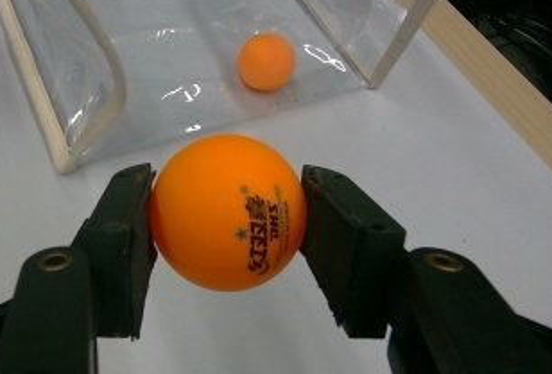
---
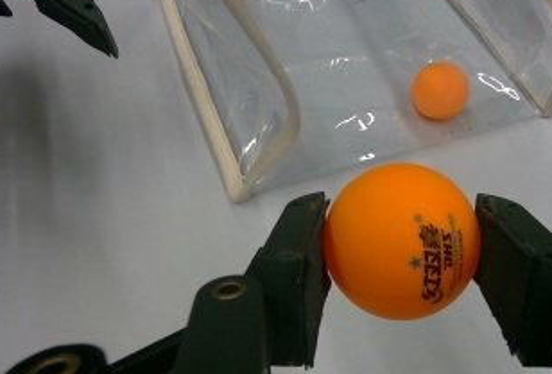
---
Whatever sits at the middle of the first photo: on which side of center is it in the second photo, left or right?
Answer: Right
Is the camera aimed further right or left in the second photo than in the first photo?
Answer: Left
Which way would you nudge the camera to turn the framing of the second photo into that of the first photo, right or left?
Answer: Right
